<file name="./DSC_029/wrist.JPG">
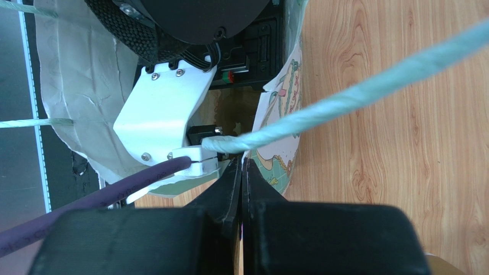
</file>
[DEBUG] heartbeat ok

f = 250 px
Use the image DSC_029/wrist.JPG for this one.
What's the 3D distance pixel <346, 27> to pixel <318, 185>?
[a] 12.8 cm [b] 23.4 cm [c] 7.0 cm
[b] 23.4 cm
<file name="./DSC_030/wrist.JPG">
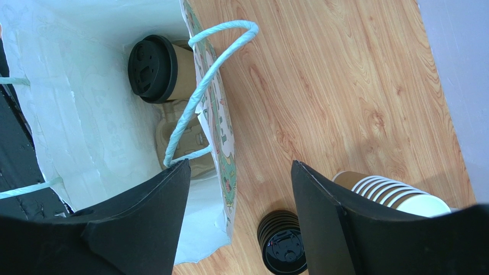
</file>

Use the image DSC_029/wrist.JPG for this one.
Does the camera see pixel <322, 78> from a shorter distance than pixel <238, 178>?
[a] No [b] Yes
[a] No
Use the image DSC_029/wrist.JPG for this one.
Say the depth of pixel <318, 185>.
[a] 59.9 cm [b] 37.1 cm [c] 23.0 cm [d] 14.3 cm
[b] 37.1 cm
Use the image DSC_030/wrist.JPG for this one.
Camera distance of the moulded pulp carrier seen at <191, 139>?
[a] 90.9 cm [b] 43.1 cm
[b] 43.1 cm
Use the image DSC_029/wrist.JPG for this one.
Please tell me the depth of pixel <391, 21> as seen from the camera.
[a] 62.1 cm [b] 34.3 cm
[b] 34.3 cm
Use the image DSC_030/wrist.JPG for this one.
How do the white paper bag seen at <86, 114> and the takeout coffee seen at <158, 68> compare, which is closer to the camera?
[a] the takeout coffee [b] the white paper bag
[b] the white paper bag
